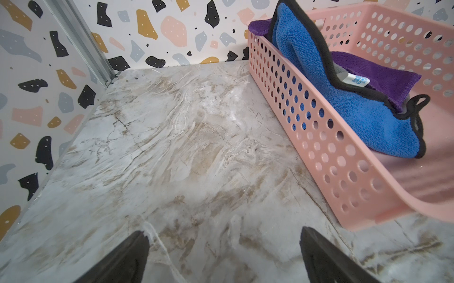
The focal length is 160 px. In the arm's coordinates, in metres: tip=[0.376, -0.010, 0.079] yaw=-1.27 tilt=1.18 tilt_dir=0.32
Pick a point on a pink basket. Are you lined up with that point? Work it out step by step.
Pink basket: at (374, 187)
Spot straight below the gripper: (228, 255)
Gap right in the picture ≈ 0.100 m
Gap up in the picture ≈ 0.026 m
Picture right, in the arm's axes = (cos(yaw), sin(yaw)) = (cos(-1.27), sin(-1.27)) = (0.296, -0.955)
Picture up, in the arm's axes = (-sin(yaw), cos(yaw)) = (0.955, 0.296)
Move = gap right · picture right + gap up · picture up = 0.100 · (0.296, -0.955) + 0.026 · (0.955, 0.296) = (0.054, -0.088) m
Goal = tip + move = (0.376, -0.010) + (0.054, -0.088) = (0.430, -0.098) m
Length of the move = √(0.054² + (-0.088)²) = 0.103 m
Lined up (within 0.02 m)? 0.103 ≥ 0.02, so no
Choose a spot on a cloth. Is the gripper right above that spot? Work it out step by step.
Cloth: at (390, 132)
Spot straight below the gripper: (228, 255)
Gap right in the picture ≈ 0.184 m
Gap up in the picture ≈ 0.103 m
Picture right, in the arm's axes = (cos(yaw), sin(yaw)) = (cos(-1.27), sin(-1.27)) = (0.296, -0.955)
Picture up, in the arm's axes = (-sin(yaw), cos(yaw)) = (0.955, 0.296)
Move = gap right · picture right + gap up · picture up = 0.184 · (0.296, -0.955) + 0.103 · (0.955, 0.296) = (0.153, -0.145) m
Goal = tip + move = (0.376, -0.010) + (0.153, -0.145) = (0.529, -0.155) m
Length of the move = √(0.153² + (-0.145)²) = 0.211 m
Lined up (within 0.02 m)? 0.211 ≥ 0.02, so no
